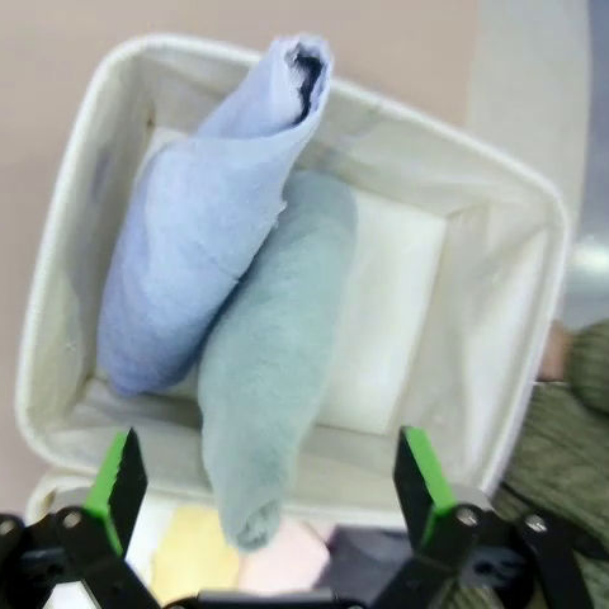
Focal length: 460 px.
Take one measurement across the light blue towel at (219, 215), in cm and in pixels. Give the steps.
True size ≈ 7.1 cm
Endpoints: (144, 172), (263, 240)
Size in pixels = sqrt((263 - 144)^2 + (240 - 172)^2) = 137 px
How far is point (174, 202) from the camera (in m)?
0.208
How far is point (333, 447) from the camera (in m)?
0.331
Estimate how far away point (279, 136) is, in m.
0.159
